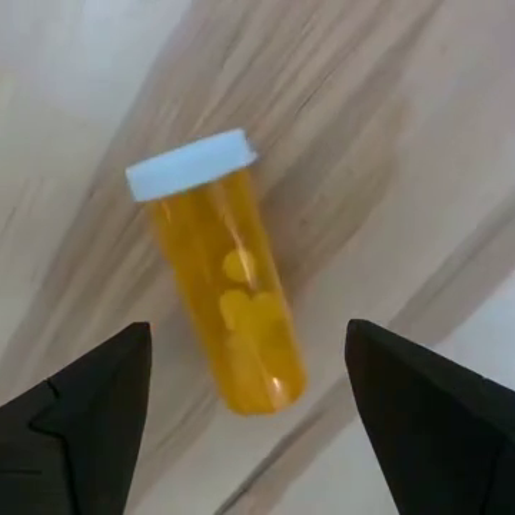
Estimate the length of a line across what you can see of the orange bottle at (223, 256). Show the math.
True size ≈ 6.6 cm
Edge pixels: (183, 147), (280, 408)
Apparent size = √((280 − 183)² + (408 − 147)²) = 278 px
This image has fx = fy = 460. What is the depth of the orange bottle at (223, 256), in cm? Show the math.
Distance = focal length × true size / apparent size = 460 × 6.6 / 278 = 10.9 cm
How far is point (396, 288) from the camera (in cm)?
12.2
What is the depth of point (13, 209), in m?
0.119
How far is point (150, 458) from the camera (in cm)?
13.8
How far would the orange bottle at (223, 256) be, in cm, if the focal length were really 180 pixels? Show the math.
Distance = focal length × true size / apparent size = 180 × 6.6 / 278 = 4.3 cm
